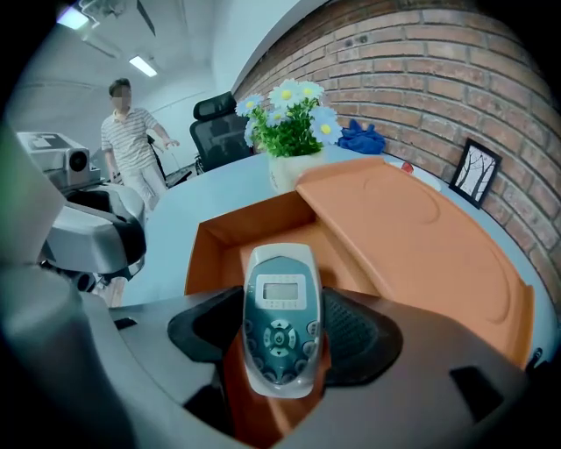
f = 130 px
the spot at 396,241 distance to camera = 0.074 m
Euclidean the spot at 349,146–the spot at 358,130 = 0.092 m
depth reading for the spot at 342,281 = 0.119 m
